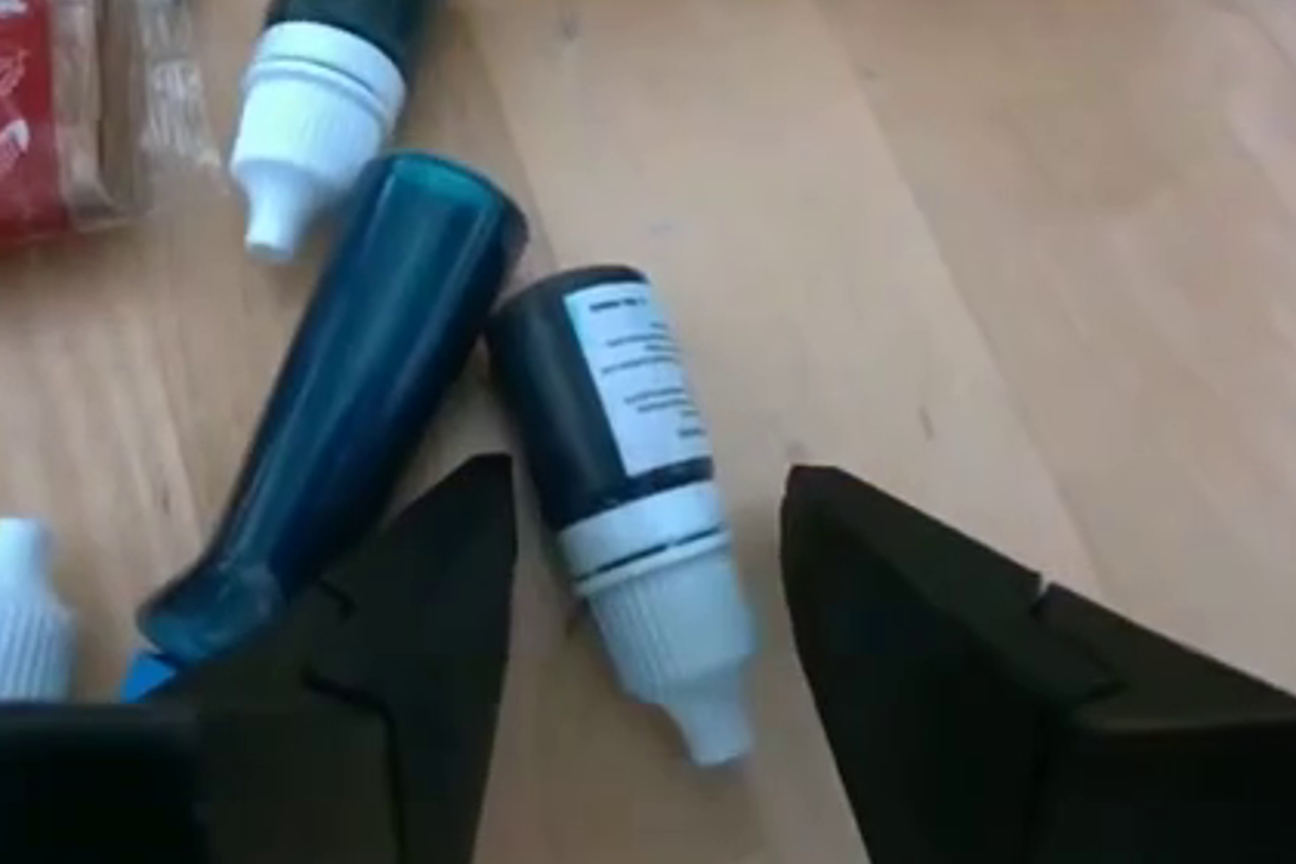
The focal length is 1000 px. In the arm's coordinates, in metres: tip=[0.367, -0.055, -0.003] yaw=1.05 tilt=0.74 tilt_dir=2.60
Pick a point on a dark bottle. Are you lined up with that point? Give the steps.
Dark bottle: pixel (615, 461)
Going straight down, the gripper lands at: (643, 496)
Error right in the image ≈ -0.004 m
Error up in the image ≈ 0.000 m
Image right, in the arm's axes = (cos(yaw), sin(yaw)) = (cos(1.05), sin(1.05)) = (0.498, 0.867)
Image up, in the arm's axes = (-sin(yaw), cos(yaw)) = (-0.867, 0.498)
Move = error right × image right + error up × image up = -0.004 × (0.498, 0.867) + 0.000 × (-0.867, 0.498) = (-0.002, -0.003) m
Goal = tip + move = (0.367, -0.055) + (-0.002, -0.003) = (0.365, -0.058) m
Length of the move = √((-0.002)² + (-0.003)²) = 0.004 m
Lined up (within 0.02 m)? 0.004 < 0.02, so yes
